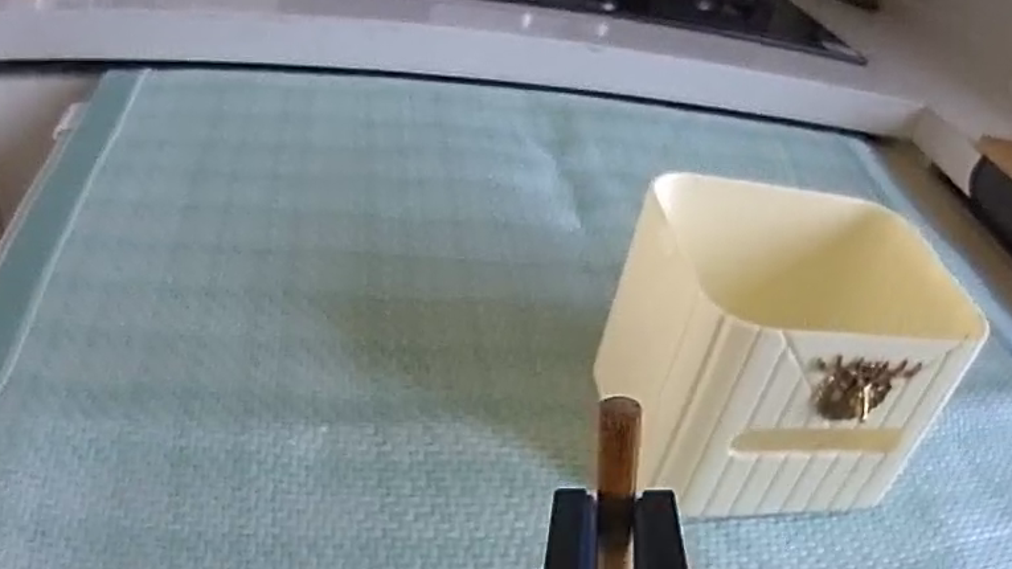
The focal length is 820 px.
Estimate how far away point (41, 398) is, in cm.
33.8
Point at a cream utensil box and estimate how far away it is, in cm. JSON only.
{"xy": [793, 335], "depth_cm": 32.8}
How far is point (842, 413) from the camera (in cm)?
36.3
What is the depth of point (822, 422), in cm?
36.7
